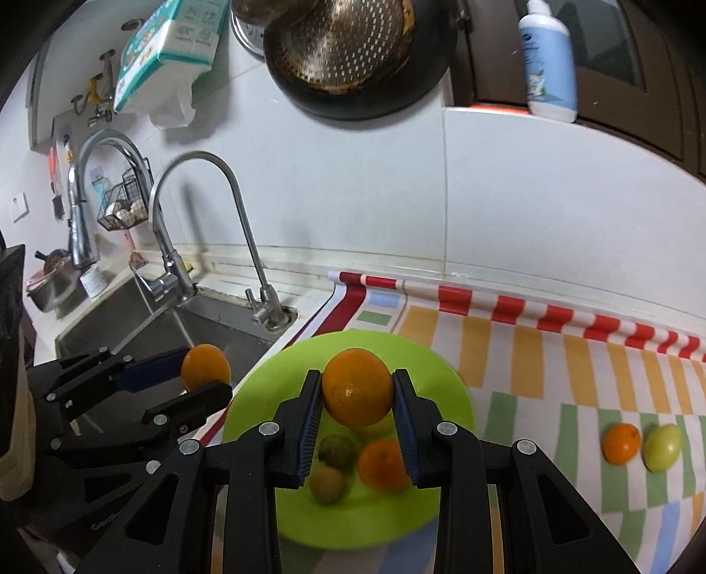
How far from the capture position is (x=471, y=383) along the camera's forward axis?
0.24 meters

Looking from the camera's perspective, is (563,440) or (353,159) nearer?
(563,440)

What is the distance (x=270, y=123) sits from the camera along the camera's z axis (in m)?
0.30

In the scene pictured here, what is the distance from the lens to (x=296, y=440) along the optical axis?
0.08m

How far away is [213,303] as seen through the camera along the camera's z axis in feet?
1.51

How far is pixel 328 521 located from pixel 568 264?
1.149ft

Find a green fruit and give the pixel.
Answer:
(662, 446)

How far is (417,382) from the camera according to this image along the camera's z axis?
24.5 centimetres

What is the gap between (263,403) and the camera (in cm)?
24.0

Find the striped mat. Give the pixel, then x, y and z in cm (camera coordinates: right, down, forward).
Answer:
(551, 353), at (22.6, 5.7, 25.4)

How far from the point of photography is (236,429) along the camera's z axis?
0.693 ft

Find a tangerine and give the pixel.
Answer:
[621, 443]

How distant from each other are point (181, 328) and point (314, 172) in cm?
35.6

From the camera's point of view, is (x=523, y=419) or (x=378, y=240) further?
(x=378, y=240)

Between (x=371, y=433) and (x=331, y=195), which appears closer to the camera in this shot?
(x=371, y=433)

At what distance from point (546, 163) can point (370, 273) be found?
0.852 ft

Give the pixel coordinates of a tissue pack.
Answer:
[172,48]

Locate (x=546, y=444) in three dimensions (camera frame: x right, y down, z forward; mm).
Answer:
(166, 124, 173)

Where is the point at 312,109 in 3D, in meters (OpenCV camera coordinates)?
(-0.052, -0.227, 0.255)

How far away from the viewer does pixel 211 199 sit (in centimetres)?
43.8

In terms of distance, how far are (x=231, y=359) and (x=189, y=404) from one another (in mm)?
249
